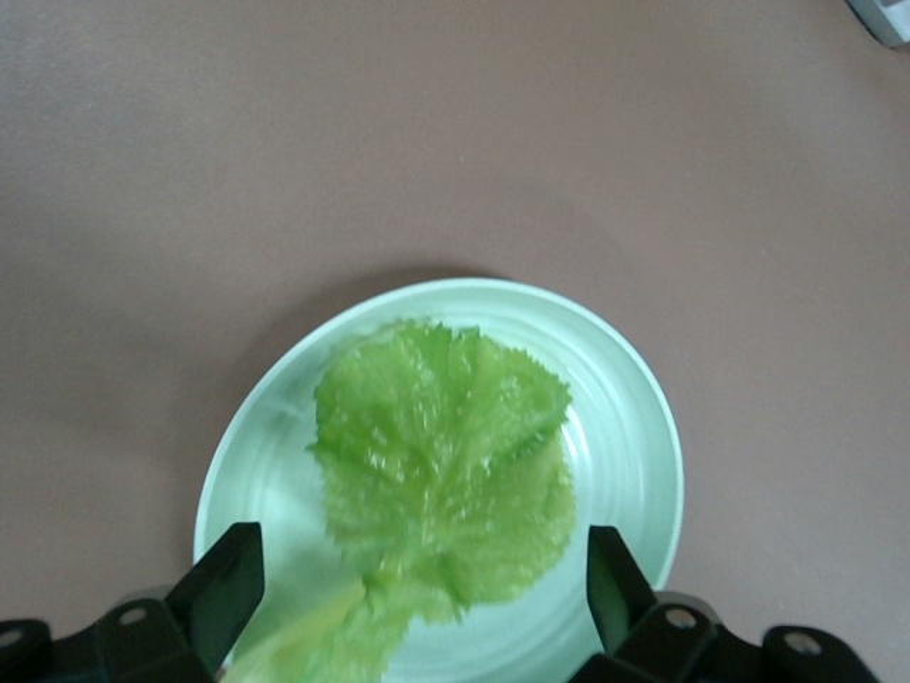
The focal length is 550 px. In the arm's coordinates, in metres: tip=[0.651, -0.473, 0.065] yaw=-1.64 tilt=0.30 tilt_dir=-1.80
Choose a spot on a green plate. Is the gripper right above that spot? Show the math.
Green plate: pixel (640, 427)
Where the gripper would land: (394, 494)
Gap right in the picture ≈ 0.108 m
Gap up in the picture ≈ 0.016 m
Picture right, in the arm's axes = (cos(yaw), sin(yaw)) = (cos(-1.64), sin(-1.64)) = (-0.069, -0.998)
Picture up, in the arm's axes = (-sin(yaw), cos(yaw)) = (0.998, -0.069)
Move = gap right · picture right + gap up · picture up = 0.108 · (-0.069, -0.998) + 0.016 · (0.998, -0.069) = (0.009, -0.109) m
Target = tip + move = (0.651, -0.473) + (0.009, -0.109) = (0.660, -0.582) m
Length of the move = √(0.009² + (-0.109)²) = 0.109 m
Lined up (within 0.02 m)? 0.109 ≥ 0.02, so no
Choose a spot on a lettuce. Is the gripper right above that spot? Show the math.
Lettuce: pixel (442, 448)
Where the gripper would land: (394, 494)
Gap right in the picture ≈ 0.019 m
Gap up in the picture ≈ 0.016 m
Picture right, in the arm's axes = (cos(yaw), sin(yaw)) = (cos(-1.64), sin(-1.64)) = (-0.069, -0.998)
Picture up, in the arm's axes = (-sin(yaw), cos(yaw)) = (0.998, -0.069)
Move = gap right · picture right + gap up · picture up = 0.019 · (-0.069, -0.998) + 0.016 · (0.998, -0.069) = (0.015, -0.020) m
Target = tip + move = (0.651, -0.473) + (0.015, -0.020) = (0.666, -0.493) m
Length of the move = √(0.015² + (-0.020)²) = 0.025 m
Lined up (within 0.02 m)? 0.025 ≥ 0.02, so no
